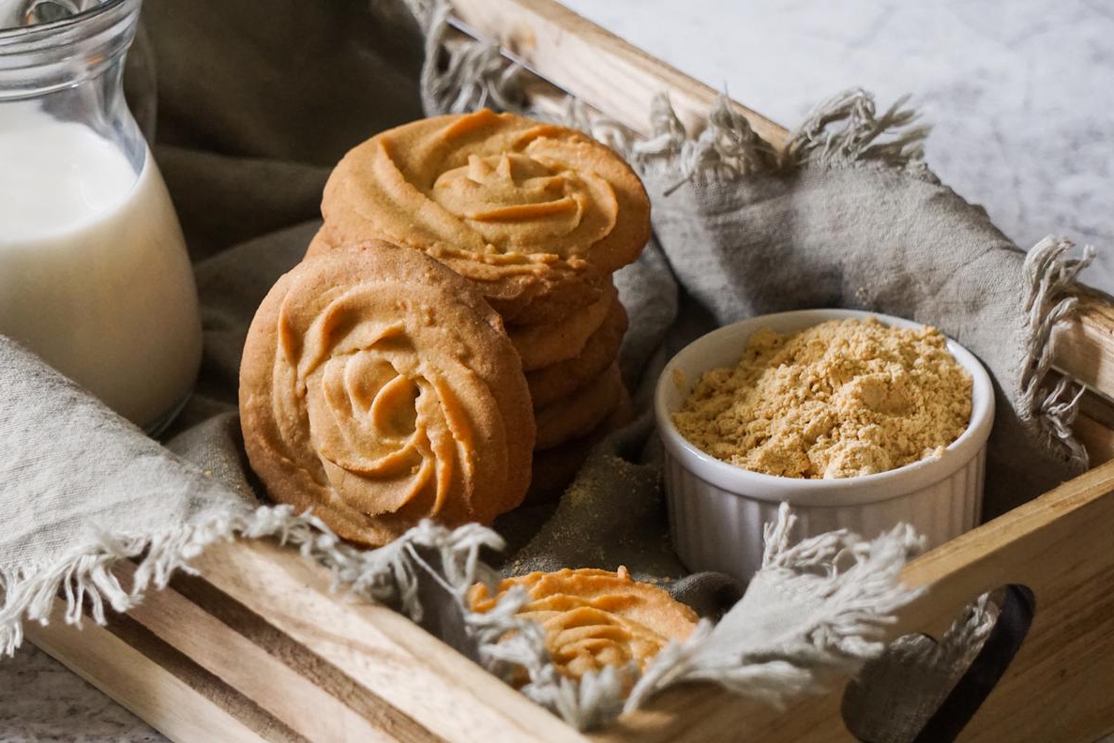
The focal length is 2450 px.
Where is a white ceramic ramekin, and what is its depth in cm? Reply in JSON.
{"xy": [820, 506], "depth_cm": 51.6}
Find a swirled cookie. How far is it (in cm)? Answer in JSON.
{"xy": [495, 205], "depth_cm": 54.9}
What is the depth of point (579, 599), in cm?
48.5
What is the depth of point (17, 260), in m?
0.55
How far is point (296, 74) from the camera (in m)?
0.68
